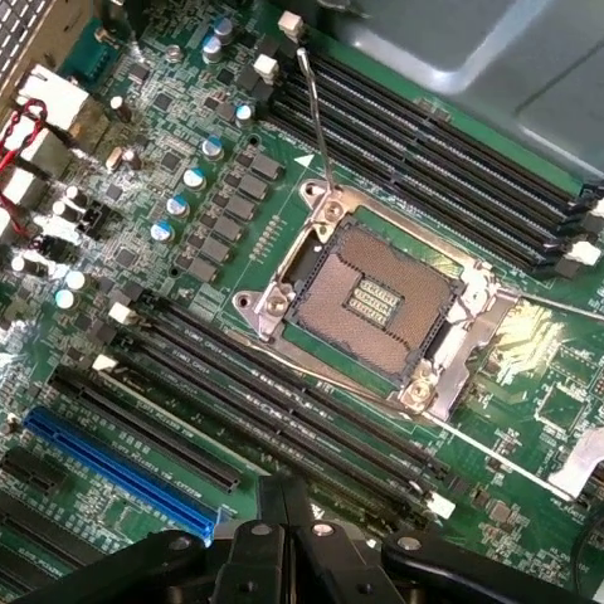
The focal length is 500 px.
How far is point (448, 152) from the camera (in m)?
0.209
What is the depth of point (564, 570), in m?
0.207
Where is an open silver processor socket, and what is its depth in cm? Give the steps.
Location: (370, 296)
Edges: (286, 255), (467, 359)
Size in pixels = √((467 - 286)² + (359 - 255)²) = 209 px
Physical size ≈ 8.5 cm
Distance = focal length · physical size / size in pixels = 500 · 8.5 / 209 = 20.3 cm
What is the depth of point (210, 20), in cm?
21.7
